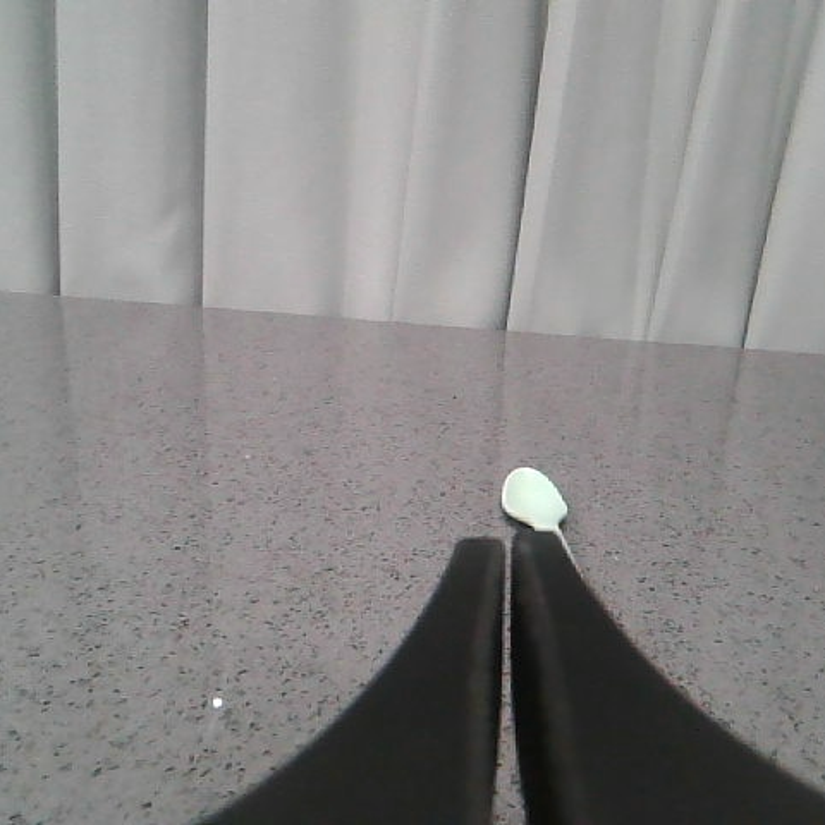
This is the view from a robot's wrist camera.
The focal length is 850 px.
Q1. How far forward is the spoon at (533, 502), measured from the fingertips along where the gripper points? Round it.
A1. 27 cm

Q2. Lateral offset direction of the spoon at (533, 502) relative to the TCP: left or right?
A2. Right

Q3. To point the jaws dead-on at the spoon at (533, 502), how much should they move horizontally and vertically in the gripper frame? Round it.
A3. Right: 2 cm; down: 14 cm

